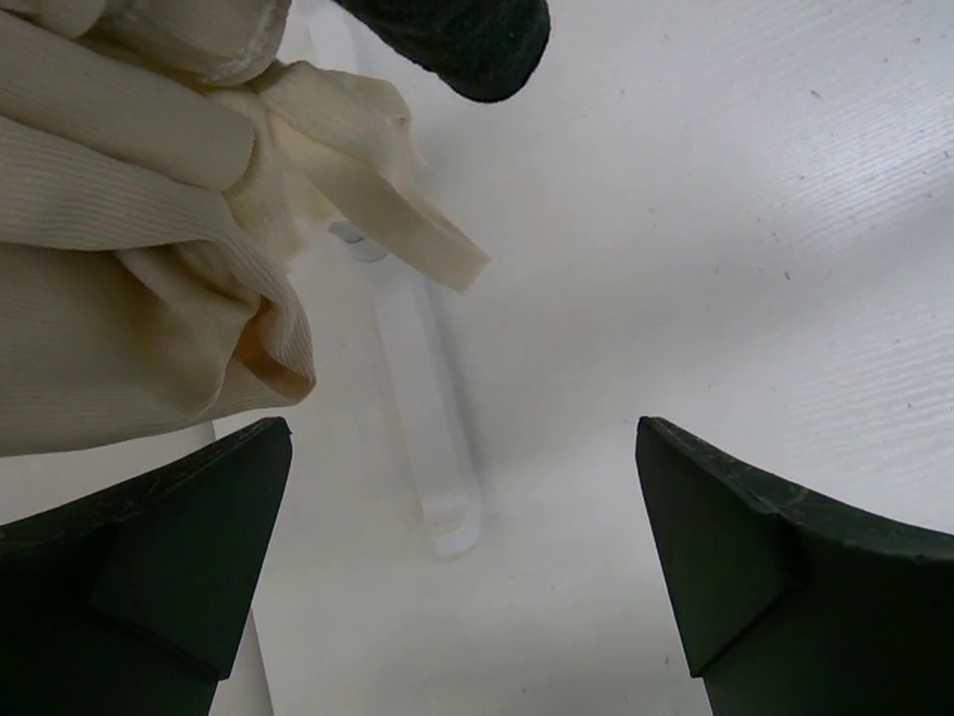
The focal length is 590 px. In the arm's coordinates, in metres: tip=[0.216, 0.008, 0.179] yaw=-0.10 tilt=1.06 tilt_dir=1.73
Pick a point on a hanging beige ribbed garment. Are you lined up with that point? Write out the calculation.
Hanging beige ribbed garment: at (134, 284)
Spot straight below the gripper: (602, 430)
Error right in the picture ≈ -0.030 m
Error up in the picture ≈ 0.025 m
Picture right, in the arm's axes = (cos(yaw), sin(yaw)) = (cos(-0.10), sin(-0.10)) = (0.995, -0.100)
Picture up, in the arm's axes = (-sin(yaw), cos(yaw)) = (0.100, 0.995)
Move = error right × picture right + error up × picture up = -0.030 × (0.995, -0.100) + 0.025 × (0.100, 0.995) = (-0.027, 0.028) m
Target = tip + move = (0.216, 0.008) + (-0.027, 0.028) = (0.189, 0.036) m
Length of the move = √((-0.027)² + 0.028²) = 0.039 m
Lined up (within 0.02 m)? 0.039 ≥ 0.02, so no
